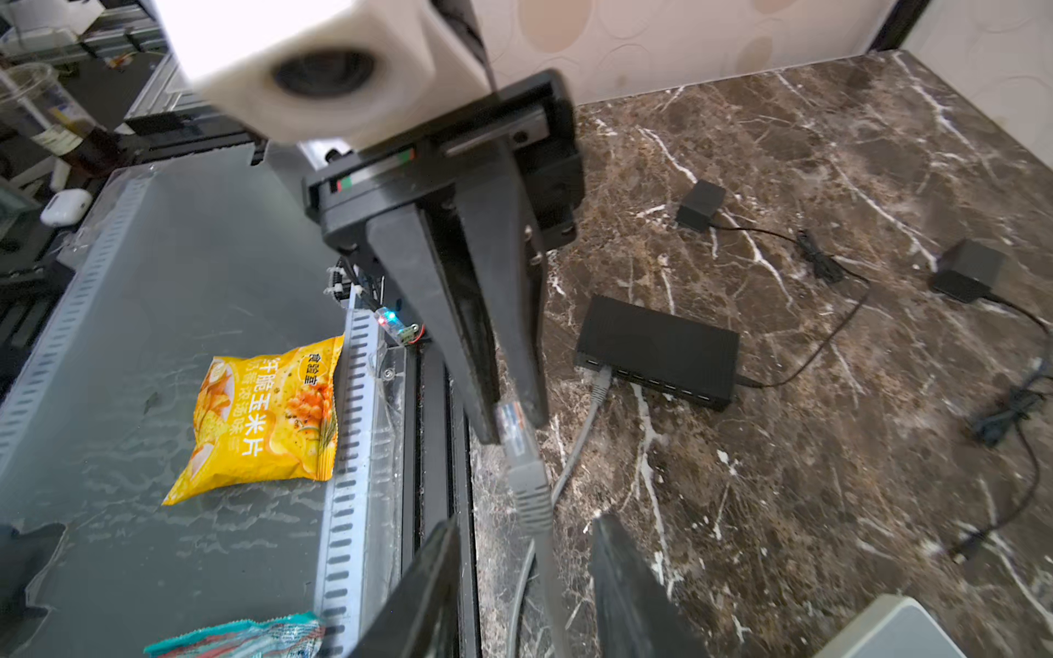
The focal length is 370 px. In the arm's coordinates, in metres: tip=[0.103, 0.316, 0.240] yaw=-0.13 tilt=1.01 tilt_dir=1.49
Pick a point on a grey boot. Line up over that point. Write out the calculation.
Grey boot: at (528, 489)
Going straight down, the gripper lands at: (531, 543)
Gap right in the image ~ -0.001 m
Gap up in the image ~ 0.014 m
Image right, in the arm's axes = (cos(yaw), sin(yaw)) = (cos(-0.13), sin(-0.13)) = (0.992, -0.130)
Image up, in the arm's axes = (-sin(yaw), cos(yaw)) = (0.130, 0.992)
Move = gap right * image right + gap up * image up = -0.001 * (0.992, -0.130) + 0.014 * (0.130, 0.992) = (0.001, 0.014) m
Target = tip + move = (0.103, 0.316) + (0.001, 0.014) = (0.104, 0.330) m
Distance to move = sqrt(0.001**2 + 0.014**2) = 0.014 m
Lined up to begin with (within 0.02 m)? 0.014 < 0.02, so yes
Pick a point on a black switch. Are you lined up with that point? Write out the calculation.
Black switch: at (656, 349)
Going straight down, the gripper lands at: (531, 543)
Gap right in the image ~ 0.107 m
Gap up in the image ~ 0.152 m
Image right, in the arm's axes = (cos(yaw), sin(yaw)) = (cos(-0.13), sin(-0.13)) = (0.992, -0.130)
Image up, in the arm's axes = (-sin(yaw), cos(yaw)) = (0.130, 0.992)
Move = gap right * image right + gap up * image up = 0.107 * (0.992, -0.130) + 0.152 * (0.130, 0.992) = (0.126, 0.137) m
Target = tip + move = (0.103, 0.316) + (0.126, 0.137) = (0.229, 0.453) m
Distance to move = sqrt(0.126**2 + 0.137**2) = 0.186 m
Lined up (within 0.02 m)? 0.186 >= 0.02, so no
